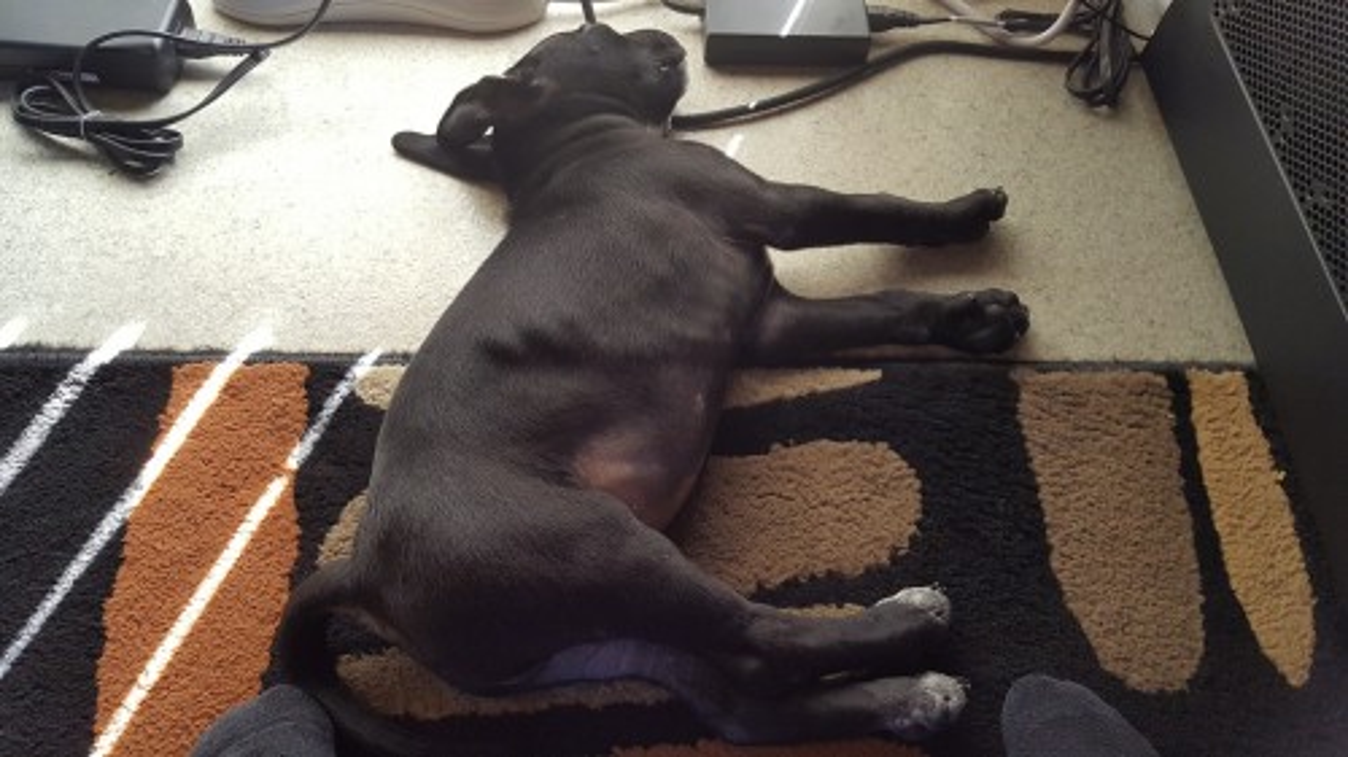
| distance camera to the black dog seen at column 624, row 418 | 1.49 m |
